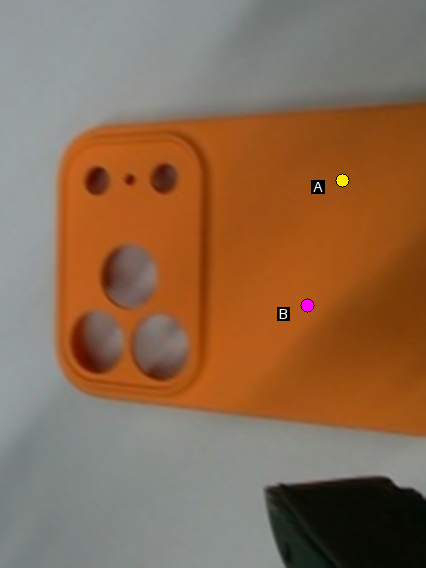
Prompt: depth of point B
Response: 127 mm.

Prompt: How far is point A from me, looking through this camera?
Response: 122 mm.

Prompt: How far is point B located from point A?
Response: 30 mm.

